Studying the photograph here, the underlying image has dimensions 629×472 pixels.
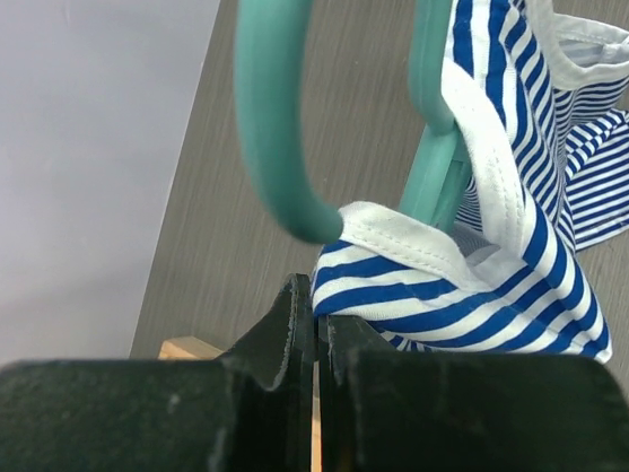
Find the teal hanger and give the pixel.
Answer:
[272,107]

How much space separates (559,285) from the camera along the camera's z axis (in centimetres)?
13.2

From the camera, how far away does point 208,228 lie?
25.63 inches

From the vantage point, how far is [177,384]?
3.3 centimetres

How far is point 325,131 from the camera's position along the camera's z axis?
573 mm

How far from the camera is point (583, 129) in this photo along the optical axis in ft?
1.311

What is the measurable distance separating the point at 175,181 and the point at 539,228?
2.099 ft

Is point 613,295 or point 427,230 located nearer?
point 427,230

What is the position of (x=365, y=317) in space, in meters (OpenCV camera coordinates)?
(0.013, 0.021, 0.111)

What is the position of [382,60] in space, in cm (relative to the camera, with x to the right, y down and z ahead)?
(8.4, -21.8, 54.6)

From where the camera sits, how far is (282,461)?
6.0 centimetres

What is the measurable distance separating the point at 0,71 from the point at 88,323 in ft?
1.104

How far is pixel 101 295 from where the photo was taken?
63.4cm

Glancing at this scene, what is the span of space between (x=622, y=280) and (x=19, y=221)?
0.644 m

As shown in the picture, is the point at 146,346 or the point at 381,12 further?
the point at 146,346

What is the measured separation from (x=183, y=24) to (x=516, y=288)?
0.661 m

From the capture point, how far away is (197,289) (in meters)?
0.649

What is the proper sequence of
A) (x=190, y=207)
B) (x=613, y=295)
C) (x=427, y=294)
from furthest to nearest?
(x=190, y=207) > (x=613, y=295) > (x=427, y=294)
